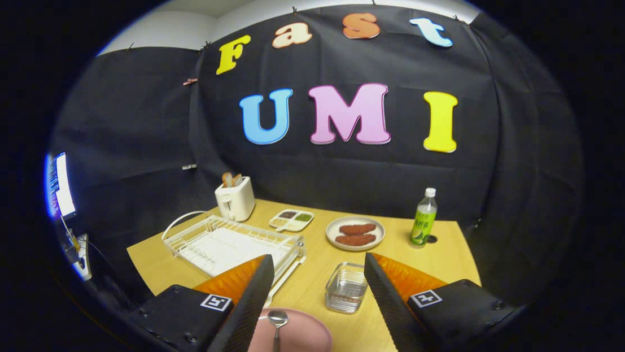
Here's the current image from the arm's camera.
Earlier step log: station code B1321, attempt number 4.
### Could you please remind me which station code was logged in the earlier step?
Station code B1321.

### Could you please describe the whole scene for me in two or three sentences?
Two gripper fingers with orange parts reach in over a light wooden table that holds dishes, food, a rack and a drink. Black fabric hangs behind and around the table, decorated with large colourful letters. The view is rounded by a fisheye lens, with dark corners.

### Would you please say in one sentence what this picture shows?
A gripper's wide-angle camera looks over a wooden table set with kitchen items and food, in front of a black backdrop with colourful letters.

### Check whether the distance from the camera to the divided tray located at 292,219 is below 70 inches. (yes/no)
yes

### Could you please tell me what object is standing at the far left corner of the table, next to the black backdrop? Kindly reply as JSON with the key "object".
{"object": "white toaster"}

